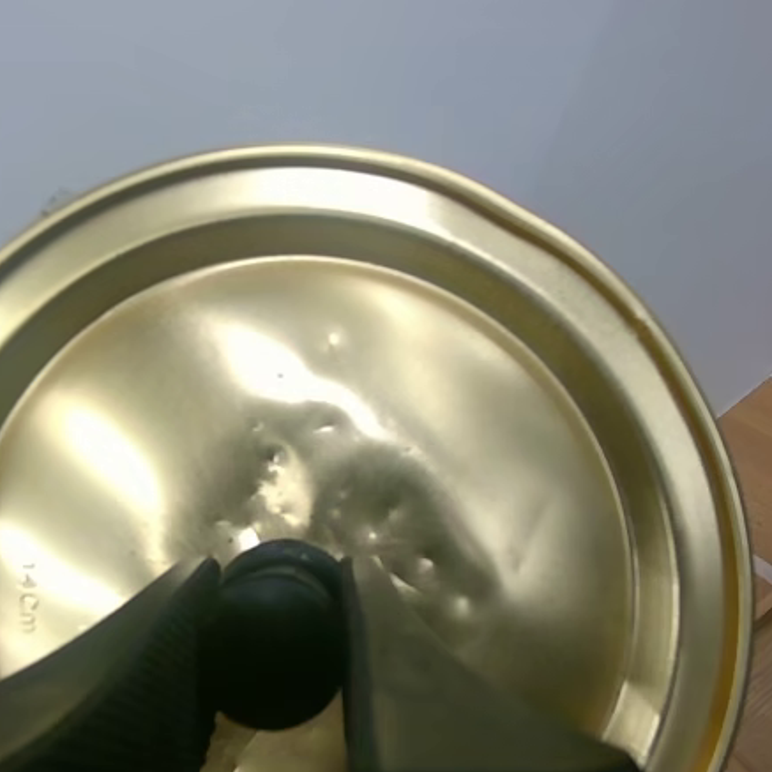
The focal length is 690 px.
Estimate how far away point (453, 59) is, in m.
0.36
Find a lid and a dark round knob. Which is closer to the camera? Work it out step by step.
Lid: at (331, 347), depth: about 15.3 cm
Dark round knob: at (276, 629), depth: about 11.5 cm
Depths: 11.5 < 15.3
Closer to the camera: dark round knob
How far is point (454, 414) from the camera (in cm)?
15.1
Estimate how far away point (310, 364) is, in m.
0.15
